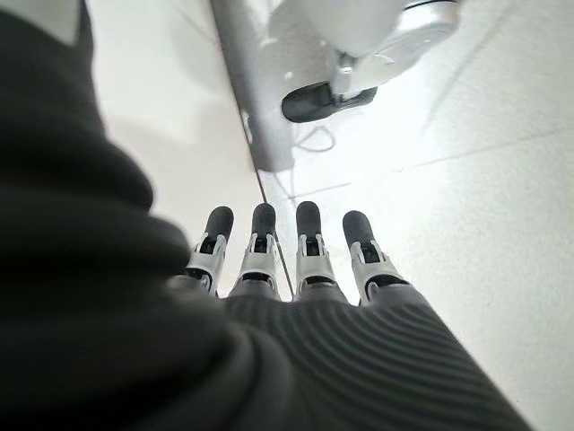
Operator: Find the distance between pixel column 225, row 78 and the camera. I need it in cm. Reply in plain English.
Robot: Measured from the camera, pixel column 225, row 78 is 48.4 centimeters away.
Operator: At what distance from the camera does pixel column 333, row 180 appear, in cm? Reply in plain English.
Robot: From the viewpoint of this photo, pixel column 333, row 180 is 53.6 centimeters away.
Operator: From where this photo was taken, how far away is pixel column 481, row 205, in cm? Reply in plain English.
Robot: The estimated depth of pixel column 481, row 205 from the camera is 47.8 centimeters.
